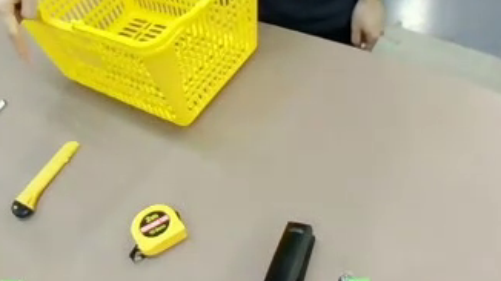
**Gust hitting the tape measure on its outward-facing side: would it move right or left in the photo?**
Right

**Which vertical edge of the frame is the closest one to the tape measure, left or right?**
Left

